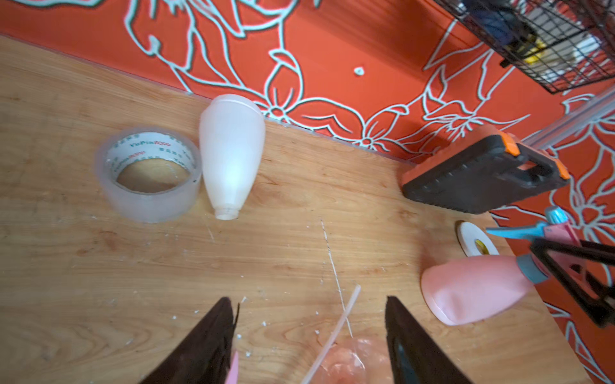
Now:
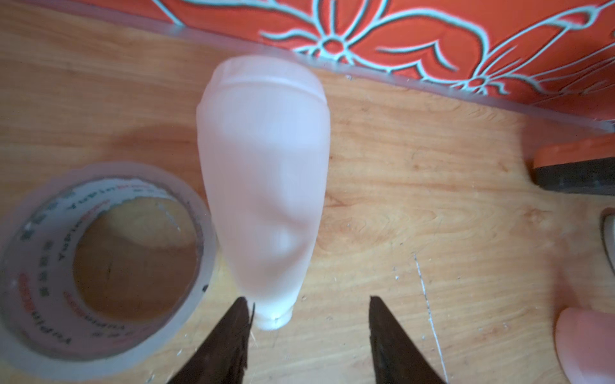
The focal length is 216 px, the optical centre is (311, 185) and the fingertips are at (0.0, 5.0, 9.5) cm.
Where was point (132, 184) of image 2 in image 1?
[163, 140]
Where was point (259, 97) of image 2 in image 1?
[232, 107]
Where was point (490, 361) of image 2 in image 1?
[372, 287]
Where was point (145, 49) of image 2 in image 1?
[171, 97]
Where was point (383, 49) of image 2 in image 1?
[305, 116]
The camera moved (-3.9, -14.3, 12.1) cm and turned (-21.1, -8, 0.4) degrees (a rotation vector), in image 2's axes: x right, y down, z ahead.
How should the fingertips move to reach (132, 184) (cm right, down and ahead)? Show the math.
Same point in image 1: (163, 140)
Lens distortion: small
Without the rotation = (163, 140) rotated by (21.1, 8, -0.4) degrees = (185, 55)
Disparity in y = 55 - 184 = -129 px
Pixels from centre = 55 - 185 = -130 px
Depth = (focal length · move down - pixels from centre · move ahead) / disparity = (216 · (-14.3) - (-130) · 12.1) / (-129) = (-3088.8 - (-1573)) / (-129) = -1515.8 / (-129) = 11.8 cm
Right of the camera = (x - centre x) · depth / focal length = (132 - 311) · 11.8 / 216 = -9.8 cm
Down from the camera = (y - centre y) · depth / focal length = (184 - 185) · 11.8 / 216 = -0.1 cm
From the fingertips = (right, down, depth) - fingertips = (-9.8, -0.1, 11.8) - (0.0, 5.0, 9.5) = (-9.8, -5.1, 2.3) cm
Between the fingers? no
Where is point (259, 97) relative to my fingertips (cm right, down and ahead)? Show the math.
Same point in image 1: (232, 107)
Lens distortion: small, but non-square pixels can throw off triangulation
Estimated depth ≈ 10.8 cm
Right of the camera ≈ -2.6 cm
Down from the camera ≈ -4.2 cm
From the fingertips = (right, down, depth) - fingertips = (-2.6, -4.2, 10.8) - (0.0, 5.0, 9.5) = (-2.6, -9.2, 1.3) cm
Between the fingers? no
